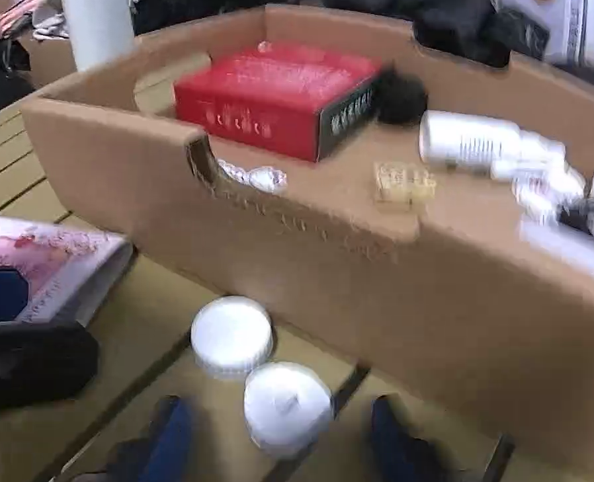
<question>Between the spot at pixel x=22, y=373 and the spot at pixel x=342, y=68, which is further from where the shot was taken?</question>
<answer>The spot at pixel x=342, y=68.</answer>
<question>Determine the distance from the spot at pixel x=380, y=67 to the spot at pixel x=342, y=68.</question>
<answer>1.1 inches.</answer>
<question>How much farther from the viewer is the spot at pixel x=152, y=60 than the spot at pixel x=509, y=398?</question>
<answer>4.9 inches.</answer>
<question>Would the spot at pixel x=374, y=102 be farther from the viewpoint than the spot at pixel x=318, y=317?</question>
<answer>Yep.</answer>
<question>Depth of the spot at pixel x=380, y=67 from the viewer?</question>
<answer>9.9 inches.</answer>
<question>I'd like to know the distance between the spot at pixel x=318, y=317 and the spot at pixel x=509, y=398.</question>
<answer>2.6 inches.</answer>
